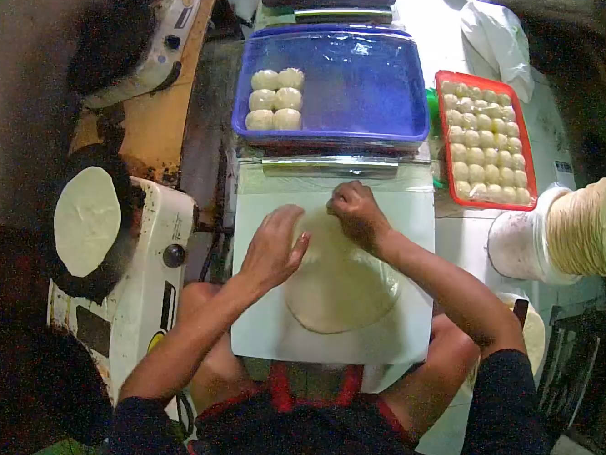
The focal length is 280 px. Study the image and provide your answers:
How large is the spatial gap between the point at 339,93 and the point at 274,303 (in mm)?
418

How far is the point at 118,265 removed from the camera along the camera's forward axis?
0.476 m

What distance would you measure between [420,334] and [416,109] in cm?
42.0

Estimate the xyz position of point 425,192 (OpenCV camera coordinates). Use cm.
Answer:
(24.3, -6.7, 51.2)

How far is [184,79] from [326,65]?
394 millimetres

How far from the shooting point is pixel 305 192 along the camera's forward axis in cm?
53.9

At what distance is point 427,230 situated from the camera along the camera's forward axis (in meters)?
0.509

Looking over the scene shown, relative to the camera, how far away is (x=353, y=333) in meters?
0.487

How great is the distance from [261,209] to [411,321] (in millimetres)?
361

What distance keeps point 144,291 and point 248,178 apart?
306 mm

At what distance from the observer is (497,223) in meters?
0.873

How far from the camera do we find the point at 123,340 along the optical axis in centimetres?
44.8

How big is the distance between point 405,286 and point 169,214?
1.574 feet

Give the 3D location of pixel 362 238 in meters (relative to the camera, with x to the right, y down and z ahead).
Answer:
(0.098, 0.018, 0.453)

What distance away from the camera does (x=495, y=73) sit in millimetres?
945

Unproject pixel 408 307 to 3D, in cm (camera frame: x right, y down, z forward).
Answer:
(20.1, 15.1, 49.1)

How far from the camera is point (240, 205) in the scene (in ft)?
1.772

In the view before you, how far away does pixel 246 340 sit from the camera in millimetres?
495
